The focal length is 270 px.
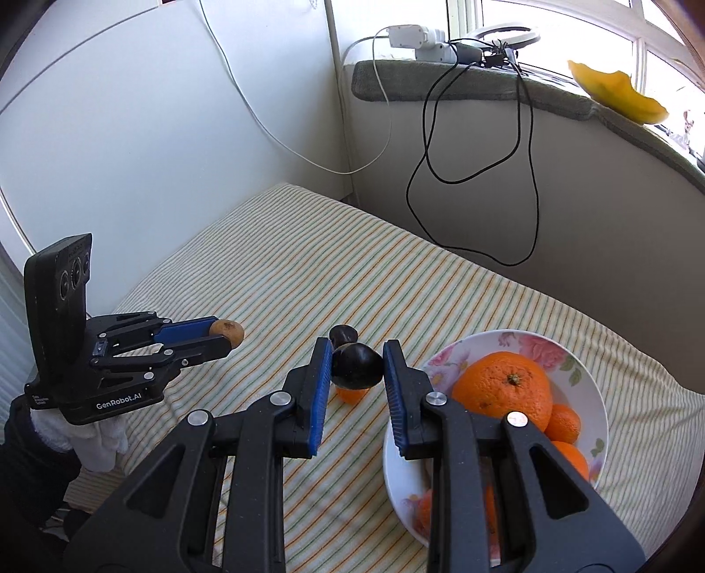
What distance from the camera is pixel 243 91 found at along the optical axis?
33.5cm

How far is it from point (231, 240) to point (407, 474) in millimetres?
356

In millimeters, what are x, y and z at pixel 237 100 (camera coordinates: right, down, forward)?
(-183, -286, 338)

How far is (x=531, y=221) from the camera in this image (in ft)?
1.224

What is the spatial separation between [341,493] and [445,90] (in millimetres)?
486

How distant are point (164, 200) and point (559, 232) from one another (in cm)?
62.3

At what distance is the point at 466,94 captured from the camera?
0.310m

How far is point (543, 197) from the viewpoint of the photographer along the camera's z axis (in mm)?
333

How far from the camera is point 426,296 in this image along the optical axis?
260 mm

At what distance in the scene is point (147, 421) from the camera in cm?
18.6

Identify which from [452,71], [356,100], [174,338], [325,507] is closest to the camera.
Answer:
[325,507]

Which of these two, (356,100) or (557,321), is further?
(356,100)

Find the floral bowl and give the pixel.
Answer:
(590, 383)

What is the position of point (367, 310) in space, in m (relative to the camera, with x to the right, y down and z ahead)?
(0.014, 0.029, 0.259)

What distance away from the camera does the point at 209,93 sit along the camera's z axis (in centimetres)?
29.6

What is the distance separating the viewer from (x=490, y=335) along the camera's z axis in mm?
187

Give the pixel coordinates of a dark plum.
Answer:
(356,372)

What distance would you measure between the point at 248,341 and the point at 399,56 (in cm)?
54.9

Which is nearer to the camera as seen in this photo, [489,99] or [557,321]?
[557,321]
